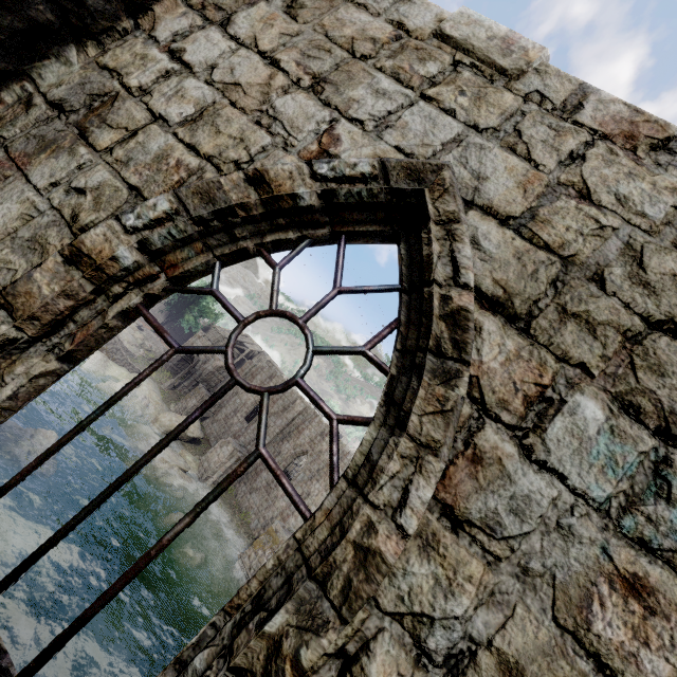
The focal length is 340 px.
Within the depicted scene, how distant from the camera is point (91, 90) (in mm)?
2266

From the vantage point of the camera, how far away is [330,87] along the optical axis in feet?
7.07

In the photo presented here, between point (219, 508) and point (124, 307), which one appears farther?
point (219, 508)

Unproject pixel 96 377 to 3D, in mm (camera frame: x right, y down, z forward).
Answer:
(-22002, 3515, 30812)

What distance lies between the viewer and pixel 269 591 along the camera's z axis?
1331mm

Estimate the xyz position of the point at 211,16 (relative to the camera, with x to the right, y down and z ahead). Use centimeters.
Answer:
(-93, -236, 248)

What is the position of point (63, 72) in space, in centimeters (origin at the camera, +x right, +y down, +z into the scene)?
(-190, -184, 235)

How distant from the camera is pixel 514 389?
145 centimetres

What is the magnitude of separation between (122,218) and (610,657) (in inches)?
108

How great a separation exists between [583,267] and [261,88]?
218 centimetres

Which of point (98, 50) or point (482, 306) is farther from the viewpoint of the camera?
point (98, 50)

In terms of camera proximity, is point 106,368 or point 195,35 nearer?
point 195,35

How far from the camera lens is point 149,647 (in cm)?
1394

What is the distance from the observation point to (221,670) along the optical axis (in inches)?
46.0

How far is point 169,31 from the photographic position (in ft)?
8.02

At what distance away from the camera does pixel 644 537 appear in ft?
4.09

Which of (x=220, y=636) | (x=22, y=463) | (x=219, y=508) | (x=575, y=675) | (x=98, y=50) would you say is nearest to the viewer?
(x=575, y=675)

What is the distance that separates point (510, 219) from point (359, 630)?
1918 mm

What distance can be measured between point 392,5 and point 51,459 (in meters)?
22.2

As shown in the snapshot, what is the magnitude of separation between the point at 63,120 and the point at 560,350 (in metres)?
3.19

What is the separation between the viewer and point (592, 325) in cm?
153

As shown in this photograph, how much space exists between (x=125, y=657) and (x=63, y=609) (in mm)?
2950

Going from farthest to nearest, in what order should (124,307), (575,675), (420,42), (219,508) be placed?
(219,508), (420,42), (124,307), (575,675)
